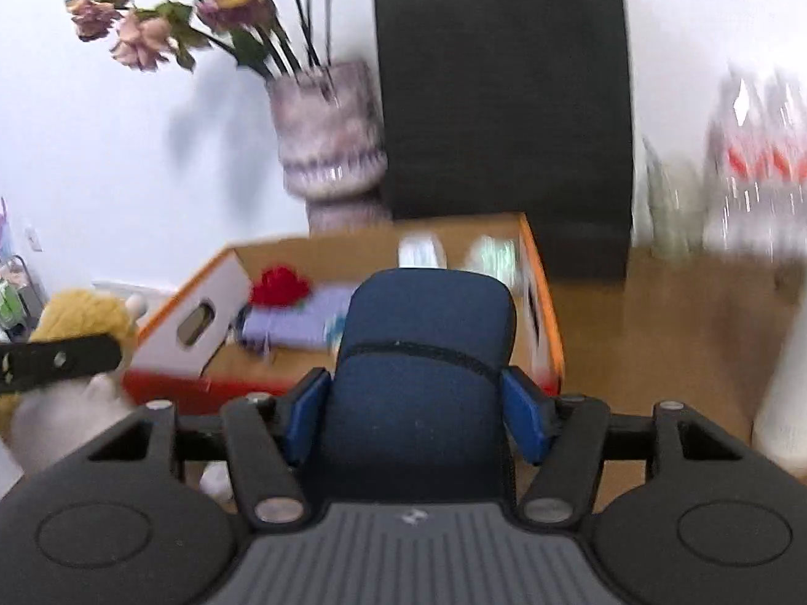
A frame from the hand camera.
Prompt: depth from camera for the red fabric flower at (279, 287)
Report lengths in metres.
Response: Roughly 0.42 m.

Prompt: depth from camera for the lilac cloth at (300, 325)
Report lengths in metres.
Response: Roughly 0.41 m.

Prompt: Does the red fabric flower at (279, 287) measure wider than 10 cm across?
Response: No

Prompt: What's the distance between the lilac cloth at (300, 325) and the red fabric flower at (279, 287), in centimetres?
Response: Looks like 4 cm.

